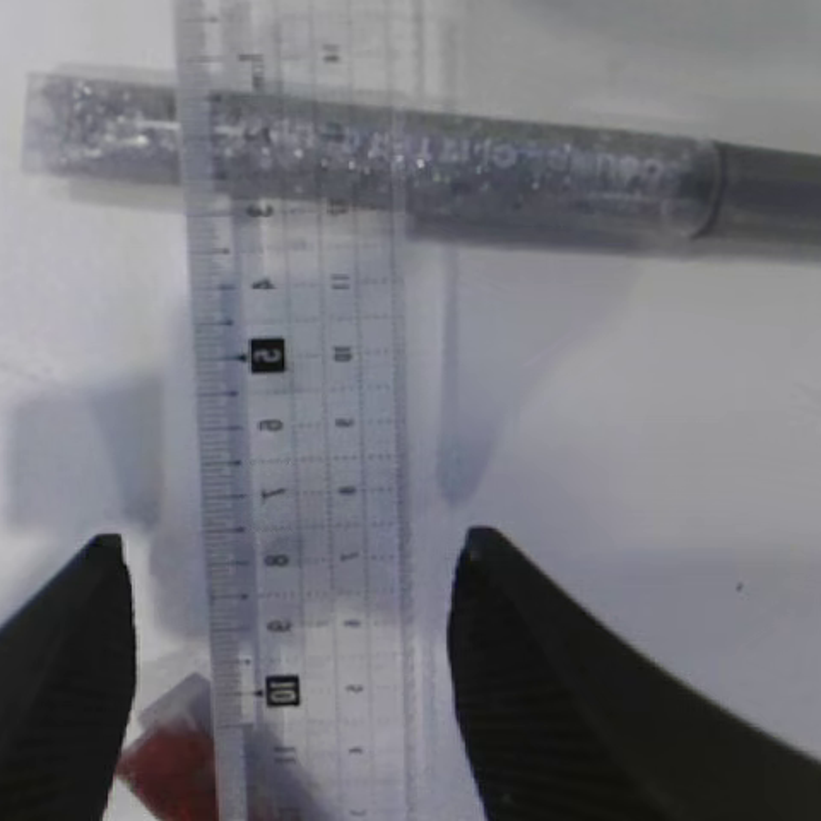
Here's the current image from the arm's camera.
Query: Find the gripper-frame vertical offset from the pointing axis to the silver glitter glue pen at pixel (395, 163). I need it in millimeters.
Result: Move 52 mm up.
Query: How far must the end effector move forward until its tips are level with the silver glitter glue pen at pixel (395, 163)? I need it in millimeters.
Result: 18 mm along the approach axis.
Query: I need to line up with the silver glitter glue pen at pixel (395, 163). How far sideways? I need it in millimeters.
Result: 15 mm to the right, approximately.
